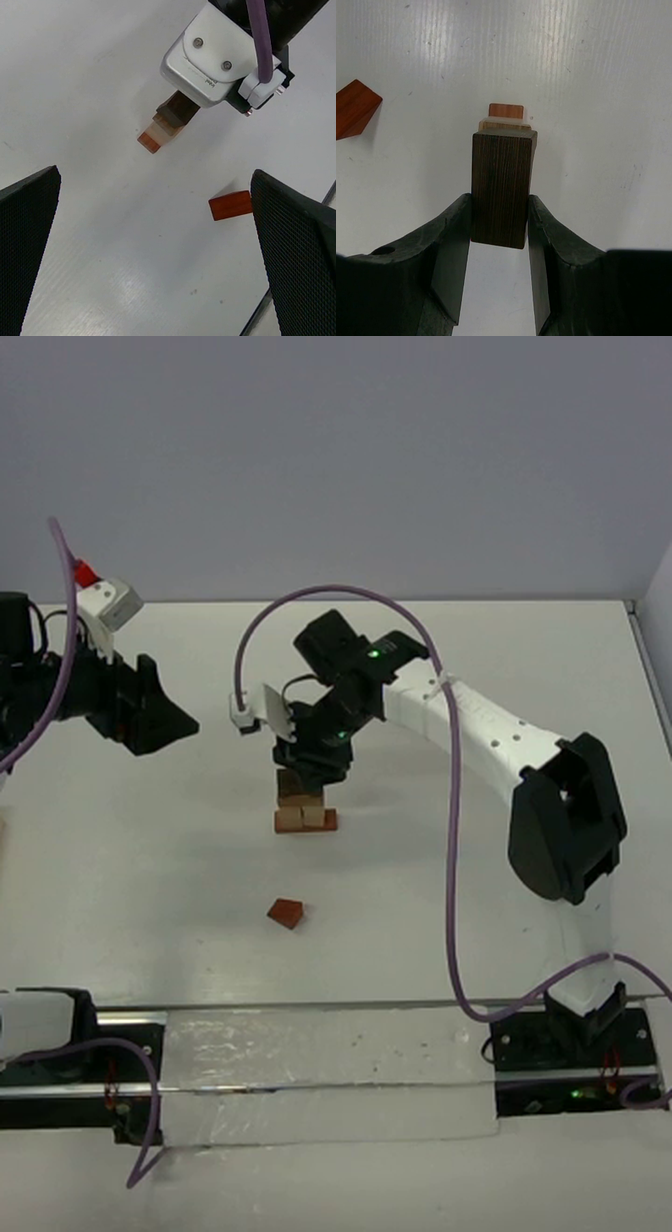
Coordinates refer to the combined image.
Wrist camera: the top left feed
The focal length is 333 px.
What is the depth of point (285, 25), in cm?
23.3
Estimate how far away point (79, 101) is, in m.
0.440
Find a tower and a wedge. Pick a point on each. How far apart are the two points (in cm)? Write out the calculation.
Tower: pixel (161, 129), depth ≈ 38.9 cm
Wedge: pixel (228, 204), depth ≈ 44.1 cm
Gap in the image plane ≈ 13.4 cm
Depth gap = 44.1 - 38.9 = 5.2 cm
Total distance = √(gap in the image plane² + depth gap²) = √(13.4² + 5.2²) = 14.4 cm
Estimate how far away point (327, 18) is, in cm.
59.5
